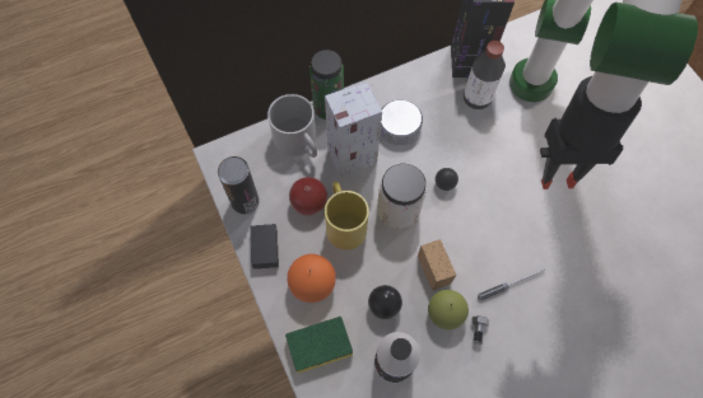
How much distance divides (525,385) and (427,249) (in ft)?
0.89

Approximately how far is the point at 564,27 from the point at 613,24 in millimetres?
465

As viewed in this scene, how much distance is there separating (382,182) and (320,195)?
122mm

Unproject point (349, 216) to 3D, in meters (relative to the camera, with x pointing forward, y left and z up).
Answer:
(1.076, 0.004, -0.034)

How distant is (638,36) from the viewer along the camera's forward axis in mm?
562

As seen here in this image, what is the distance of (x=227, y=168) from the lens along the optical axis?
38.16 inches

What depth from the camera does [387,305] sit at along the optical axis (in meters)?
0.96

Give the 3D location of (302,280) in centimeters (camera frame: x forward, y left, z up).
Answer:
(95.3, 8.1, -13.5)

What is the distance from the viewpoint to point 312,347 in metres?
0.95

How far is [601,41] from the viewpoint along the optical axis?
1.959 feet

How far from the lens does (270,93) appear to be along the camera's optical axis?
5.622ft

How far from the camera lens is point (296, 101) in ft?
3.62

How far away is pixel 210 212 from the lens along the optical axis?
1.93 metres

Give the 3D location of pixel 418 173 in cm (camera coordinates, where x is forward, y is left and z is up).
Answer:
(98.9, -11.1, 4.2)

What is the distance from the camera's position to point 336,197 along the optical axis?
39.65 inches
